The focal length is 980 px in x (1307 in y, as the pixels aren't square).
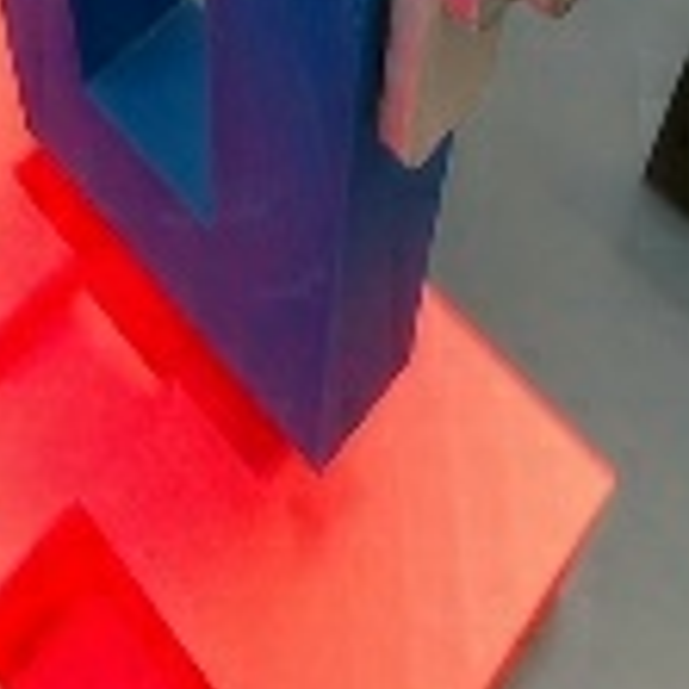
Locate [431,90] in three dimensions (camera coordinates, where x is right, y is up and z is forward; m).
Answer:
(0.012, 0.026, 0.131)

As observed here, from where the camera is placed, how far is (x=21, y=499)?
0.809 feet

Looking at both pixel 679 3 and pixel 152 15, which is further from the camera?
pixel 679 3

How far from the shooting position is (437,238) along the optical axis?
34.5 centimetres

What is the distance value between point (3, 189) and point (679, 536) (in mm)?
216

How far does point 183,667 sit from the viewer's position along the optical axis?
23.8 cm

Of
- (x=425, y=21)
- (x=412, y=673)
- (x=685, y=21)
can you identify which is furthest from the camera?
(x=685, y=21)

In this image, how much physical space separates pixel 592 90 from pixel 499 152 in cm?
4.7

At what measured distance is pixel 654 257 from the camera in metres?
0.349

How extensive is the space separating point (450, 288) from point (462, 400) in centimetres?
8.2

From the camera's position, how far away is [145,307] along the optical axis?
11.13 inches

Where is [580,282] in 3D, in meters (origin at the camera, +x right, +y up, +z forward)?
(0.081, 0.017, 0.342)

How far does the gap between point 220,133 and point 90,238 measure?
13.9cm

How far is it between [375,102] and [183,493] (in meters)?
0.122

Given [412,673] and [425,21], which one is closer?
[425,21]

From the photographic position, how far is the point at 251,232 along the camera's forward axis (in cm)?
17.6

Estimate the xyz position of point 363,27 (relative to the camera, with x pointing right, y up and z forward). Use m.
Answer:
(0.002, 0.032, 0.128)

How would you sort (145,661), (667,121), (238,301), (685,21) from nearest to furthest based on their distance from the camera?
(238,301)
(145,661)
(667,121)
(685,21)

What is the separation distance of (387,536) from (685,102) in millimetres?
168

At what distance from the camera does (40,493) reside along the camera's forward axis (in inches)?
9.76

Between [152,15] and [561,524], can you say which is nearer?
[152,15]

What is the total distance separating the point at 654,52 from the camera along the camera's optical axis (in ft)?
1.280

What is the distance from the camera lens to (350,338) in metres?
0.180
